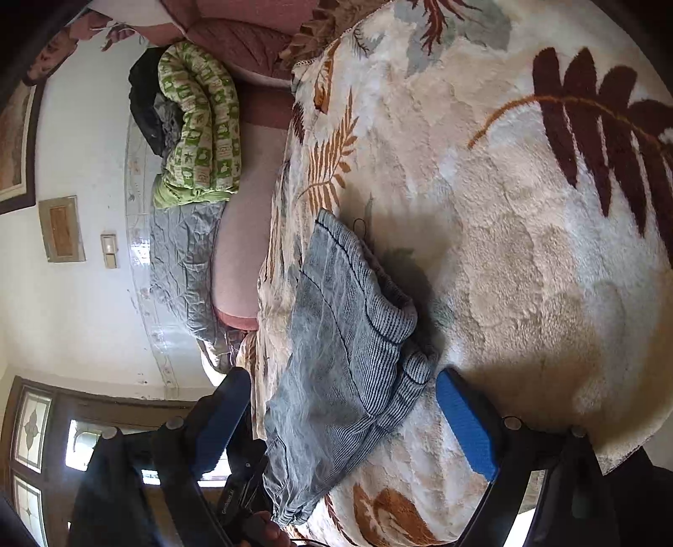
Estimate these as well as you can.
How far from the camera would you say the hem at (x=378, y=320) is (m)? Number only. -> 0.113
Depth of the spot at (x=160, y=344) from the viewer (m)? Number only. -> 1.170
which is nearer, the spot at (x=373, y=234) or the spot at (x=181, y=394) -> spot at (x=373, y=234)
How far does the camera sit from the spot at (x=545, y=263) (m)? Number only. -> 0.063
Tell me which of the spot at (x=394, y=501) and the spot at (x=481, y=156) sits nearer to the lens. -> spot at (x=481, y=156)
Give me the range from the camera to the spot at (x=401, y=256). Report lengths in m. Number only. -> 0.134
